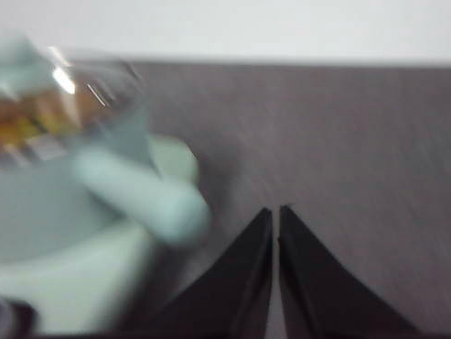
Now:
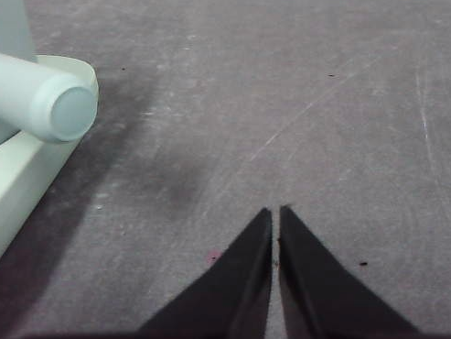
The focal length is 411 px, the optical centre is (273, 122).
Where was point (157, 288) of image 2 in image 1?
out of view
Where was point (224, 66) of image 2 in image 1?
[302, 141]
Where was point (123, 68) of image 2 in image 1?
[214, 142]
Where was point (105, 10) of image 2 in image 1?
[199, 84]
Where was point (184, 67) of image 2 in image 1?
[266, 142]
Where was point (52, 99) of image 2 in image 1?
[176, 211]
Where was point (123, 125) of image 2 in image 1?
[215, 200]
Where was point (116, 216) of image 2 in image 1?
hidden
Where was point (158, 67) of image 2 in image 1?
[244, 142]
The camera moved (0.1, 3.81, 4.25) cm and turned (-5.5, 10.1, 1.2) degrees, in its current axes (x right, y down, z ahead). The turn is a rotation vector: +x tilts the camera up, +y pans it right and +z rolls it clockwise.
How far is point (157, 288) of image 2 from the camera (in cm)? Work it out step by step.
Match in image 1: out of view, so can't triangulate
Depth ≈ 23.2 cm
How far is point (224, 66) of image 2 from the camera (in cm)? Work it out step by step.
Match in image 1: (302, 141)
Lens distortion: small
Corrected for the turn = (302, 141) rotated by (5.5, -10.1, -1.2) degrees = (229, 102)
Parallax in y = 102 - 66 = 36 px
Pixels from centre = 102 - 122 = -20 px
Depth = (focal length · move down - pixels from centre · move ahead) / parallax = (411 · 3.81 - (-20) · 4.25) / 36 = (1565.91 - (-85)) / 36 = 1650.91 / 36 = 45.9 cm
